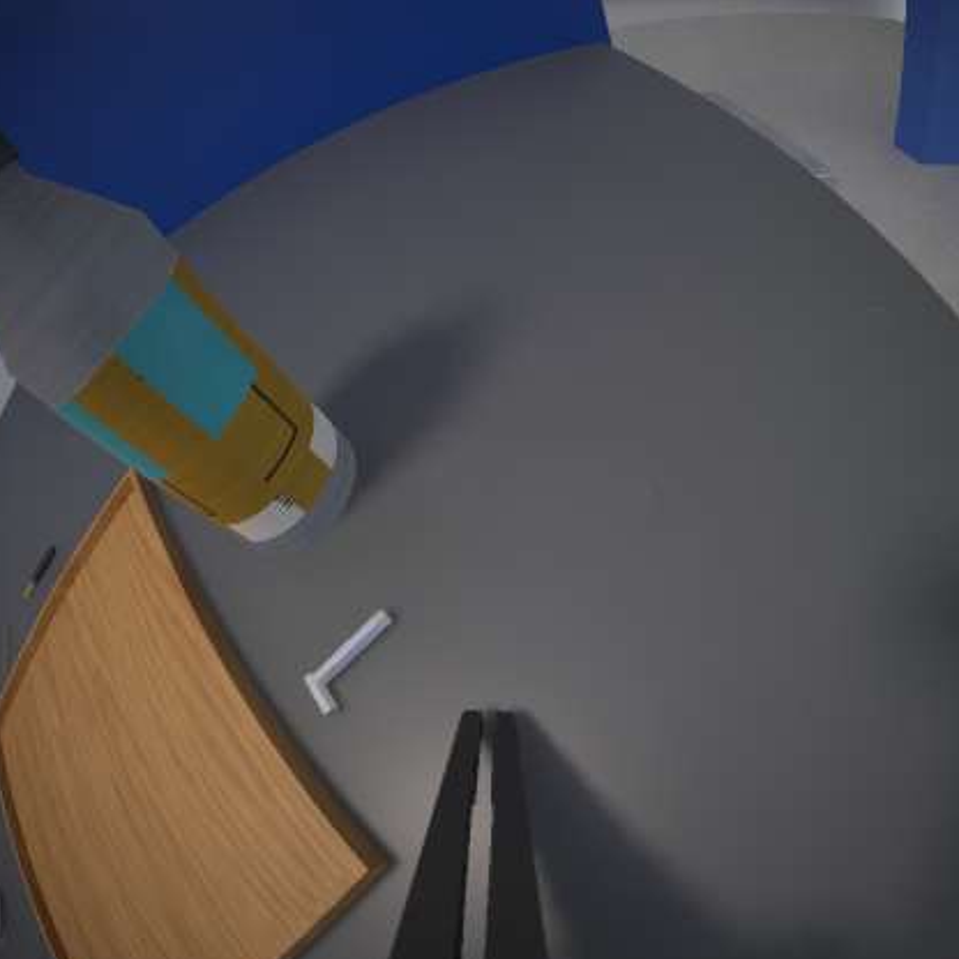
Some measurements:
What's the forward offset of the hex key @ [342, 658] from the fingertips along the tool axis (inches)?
Approx. 0.9 inches.
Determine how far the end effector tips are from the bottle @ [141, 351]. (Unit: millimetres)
Approx. 141 millimetres.
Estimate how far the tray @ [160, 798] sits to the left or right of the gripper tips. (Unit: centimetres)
Left: 14.6 centimetres.
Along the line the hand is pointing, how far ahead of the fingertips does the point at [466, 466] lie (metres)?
Approx. 0.075 metres.
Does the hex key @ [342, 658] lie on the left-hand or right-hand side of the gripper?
Left.
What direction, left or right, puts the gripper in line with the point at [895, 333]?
Right.
